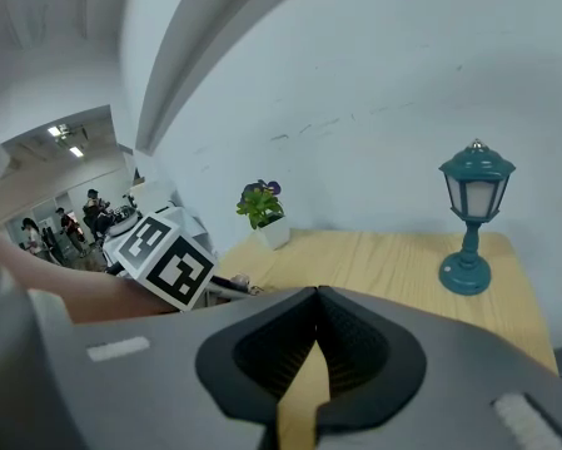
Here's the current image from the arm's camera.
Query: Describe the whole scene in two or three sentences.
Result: A dark gripper in the foreground points toward a light wooden table against a white wall, with a lantern-style lamp and a small potted plant on it. On the left is a white cube with black square markers, near what looks like someone's arm. Several people can be seen in a room in the background.
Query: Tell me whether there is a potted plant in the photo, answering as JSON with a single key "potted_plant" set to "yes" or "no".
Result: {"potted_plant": "yes"}
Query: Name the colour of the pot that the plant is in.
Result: The plant's pot is white.
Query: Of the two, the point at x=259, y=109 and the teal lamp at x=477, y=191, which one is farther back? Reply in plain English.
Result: The point at x=259, y=109 is the farther one.
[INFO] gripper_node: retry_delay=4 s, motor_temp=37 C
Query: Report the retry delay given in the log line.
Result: The retry delay is 4 s.
